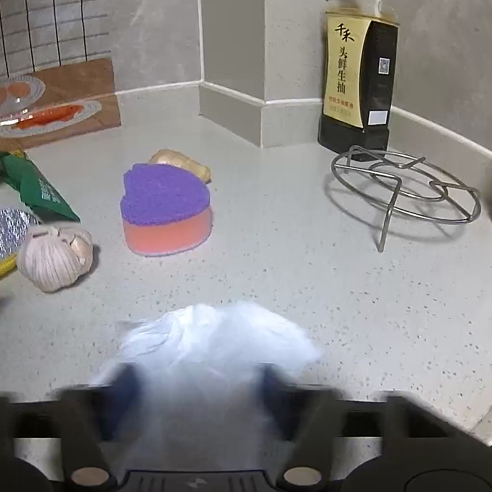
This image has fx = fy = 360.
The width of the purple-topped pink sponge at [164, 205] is 0.064 m.
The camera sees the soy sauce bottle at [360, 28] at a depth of 0.290 m.
